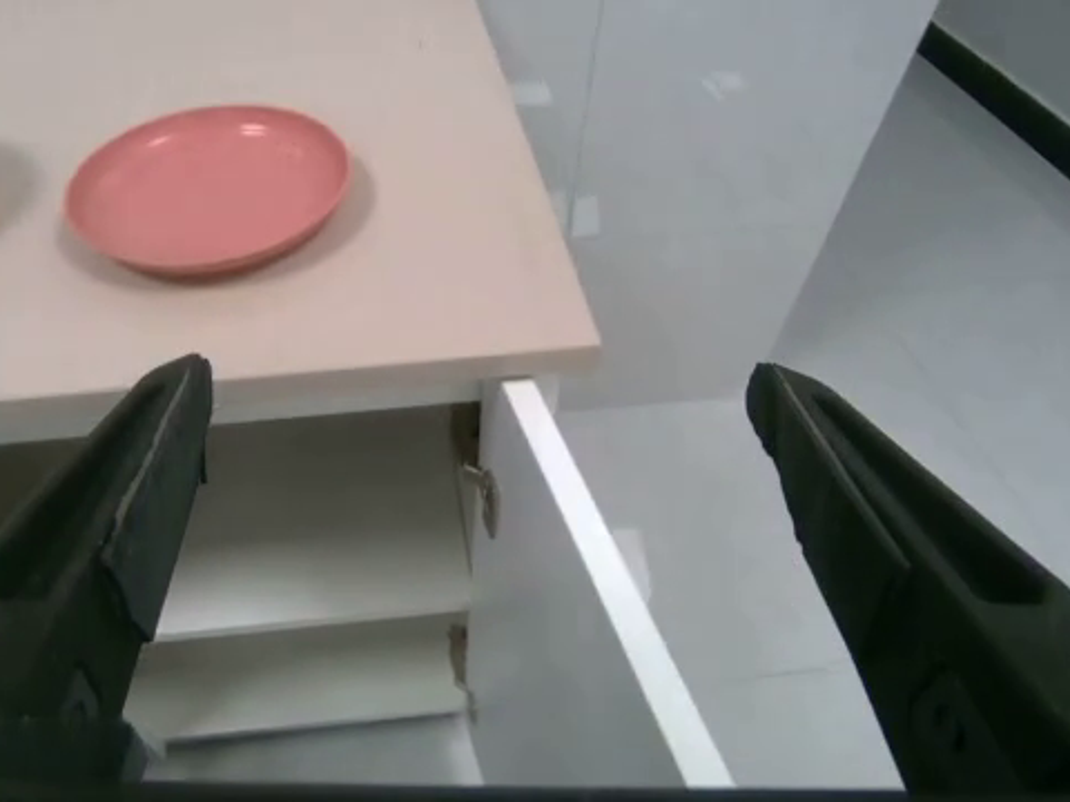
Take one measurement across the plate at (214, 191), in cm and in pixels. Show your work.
Real size ≈ 17.1 cm
Endpoints: (70, 227), (351, 157)
Size in pixels = √((351 - 70)² + (227 - 157)²) = 290 px
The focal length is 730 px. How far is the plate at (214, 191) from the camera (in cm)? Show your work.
Depth = focal length · real size / size in pixels = 730 · 17.1 / 290 = 43.0 cm
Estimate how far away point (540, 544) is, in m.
0.401
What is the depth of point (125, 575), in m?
0.087
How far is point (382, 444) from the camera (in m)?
0.800
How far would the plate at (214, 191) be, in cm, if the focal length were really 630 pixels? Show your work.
Depth = focal length · real size / size in pixels = 630 · 17.1 / 290 = 37.1 cm
